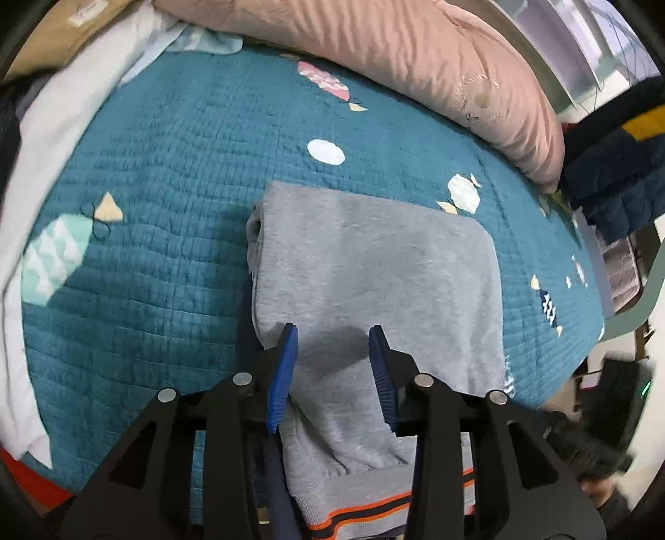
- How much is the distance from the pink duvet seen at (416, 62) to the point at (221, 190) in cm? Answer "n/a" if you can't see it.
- 35.9 cm.
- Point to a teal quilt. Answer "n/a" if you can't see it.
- (166, 175)
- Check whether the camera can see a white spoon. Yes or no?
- No.
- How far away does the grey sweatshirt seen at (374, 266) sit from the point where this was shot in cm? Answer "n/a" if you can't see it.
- 14.6 cm.
